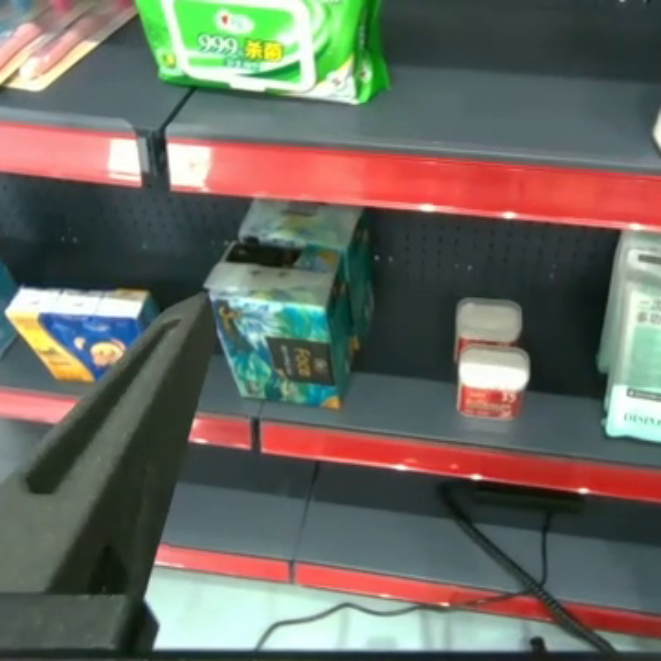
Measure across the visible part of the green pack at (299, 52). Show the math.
Physical size ≈ 17.9 cm
Edges: (153, 52), (380, 52)
Size in the image = 380 − 153 = 227 px
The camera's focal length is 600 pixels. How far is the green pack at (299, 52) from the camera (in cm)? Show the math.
Depth = focal length × physical size / size in the image = 600 × 17.9 / 227 = 47.3 cm
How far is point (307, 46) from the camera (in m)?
0.443
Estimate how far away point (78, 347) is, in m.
0.699
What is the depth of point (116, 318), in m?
0.662
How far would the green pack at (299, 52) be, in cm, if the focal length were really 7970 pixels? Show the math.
Depth = focal length × physical size / size in the image = 7970 × 17.9 / 227 = 628.5 cm
